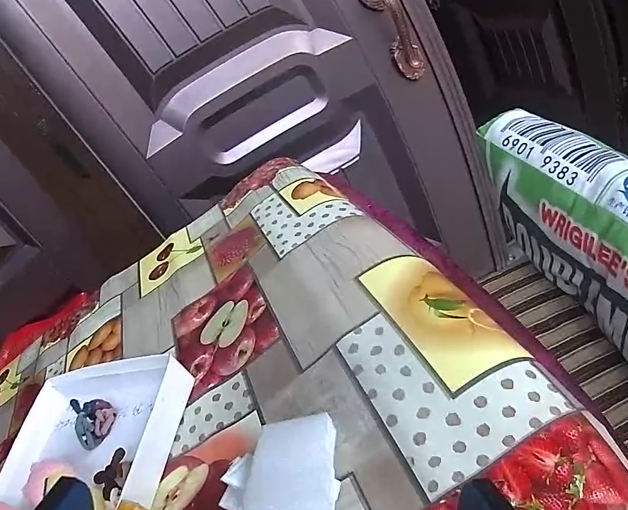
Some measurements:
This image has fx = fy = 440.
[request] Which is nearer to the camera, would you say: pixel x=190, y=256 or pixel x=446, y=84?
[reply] Pixel x=190, y=256.
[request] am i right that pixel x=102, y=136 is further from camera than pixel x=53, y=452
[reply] Yes.
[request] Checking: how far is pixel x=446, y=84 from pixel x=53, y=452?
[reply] About 42.3 inches.
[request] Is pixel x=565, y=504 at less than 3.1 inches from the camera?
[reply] No.
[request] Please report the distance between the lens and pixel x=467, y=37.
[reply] About 63.6 inches.
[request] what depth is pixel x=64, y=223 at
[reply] About 33.6 inches.
